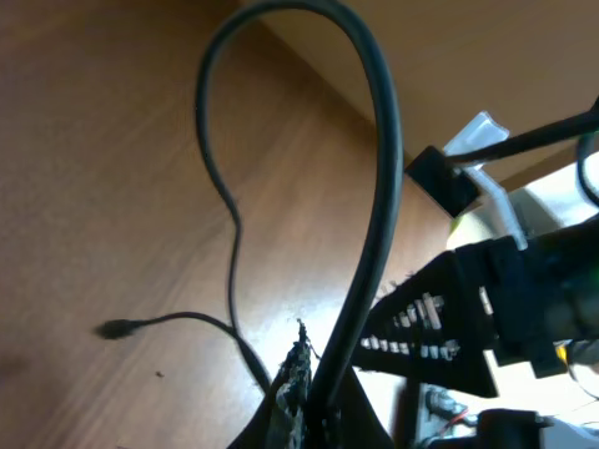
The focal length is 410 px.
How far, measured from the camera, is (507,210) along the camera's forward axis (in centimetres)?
21.2

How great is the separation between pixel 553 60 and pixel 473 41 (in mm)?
125

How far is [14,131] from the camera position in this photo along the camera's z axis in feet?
1.271

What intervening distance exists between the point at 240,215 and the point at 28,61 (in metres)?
0.265

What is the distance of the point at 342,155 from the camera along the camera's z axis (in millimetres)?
675

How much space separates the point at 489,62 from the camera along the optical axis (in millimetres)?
636

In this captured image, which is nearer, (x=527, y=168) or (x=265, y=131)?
(x=265, y=131)

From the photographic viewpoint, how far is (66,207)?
15.07 inches

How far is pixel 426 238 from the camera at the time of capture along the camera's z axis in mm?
712

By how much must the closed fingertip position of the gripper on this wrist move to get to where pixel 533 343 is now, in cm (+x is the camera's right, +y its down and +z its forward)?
(9.9, 1.9, 7.8)

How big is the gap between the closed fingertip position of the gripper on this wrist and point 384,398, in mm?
453

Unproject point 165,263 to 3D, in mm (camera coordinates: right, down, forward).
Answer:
(-133, 39, 412)

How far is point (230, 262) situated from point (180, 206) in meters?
0.082

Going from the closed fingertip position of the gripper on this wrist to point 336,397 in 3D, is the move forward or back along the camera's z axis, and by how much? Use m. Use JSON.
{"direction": "back", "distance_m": 0.024}

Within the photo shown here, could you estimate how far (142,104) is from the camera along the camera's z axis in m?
0.485

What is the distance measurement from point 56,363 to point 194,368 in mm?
110

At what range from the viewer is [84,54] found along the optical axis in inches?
18.50

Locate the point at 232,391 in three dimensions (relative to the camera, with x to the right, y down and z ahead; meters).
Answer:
(-0.064, 0.160, 0.393)

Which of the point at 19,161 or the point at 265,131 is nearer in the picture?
the point at 19,161

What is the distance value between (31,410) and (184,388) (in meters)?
0.112

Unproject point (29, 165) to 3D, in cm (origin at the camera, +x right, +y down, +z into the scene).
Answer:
(-24.5, -5.4, 38.2)

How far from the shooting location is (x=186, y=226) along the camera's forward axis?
445mm

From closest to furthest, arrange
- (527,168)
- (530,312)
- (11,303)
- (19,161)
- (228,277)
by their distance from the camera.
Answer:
(530,312), (11,303), (19,161), (228,277), (527,168)

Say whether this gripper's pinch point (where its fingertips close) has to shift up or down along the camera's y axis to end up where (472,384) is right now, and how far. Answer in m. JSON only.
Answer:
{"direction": "down", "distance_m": 0.037}

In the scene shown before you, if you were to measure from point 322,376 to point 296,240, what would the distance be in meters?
0.450

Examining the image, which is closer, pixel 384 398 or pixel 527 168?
pixel 384 398

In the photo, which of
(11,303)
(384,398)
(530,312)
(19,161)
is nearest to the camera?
(530,312)
